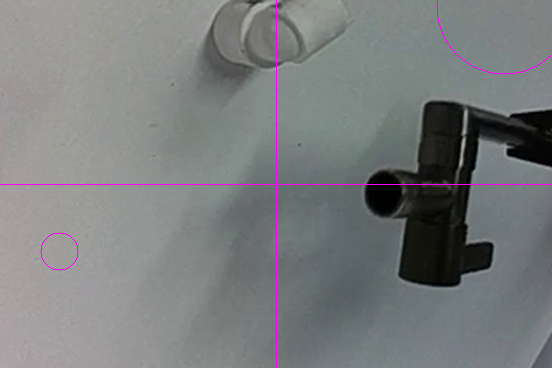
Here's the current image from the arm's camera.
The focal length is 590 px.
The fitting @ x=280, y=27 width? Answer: 3.2 cm
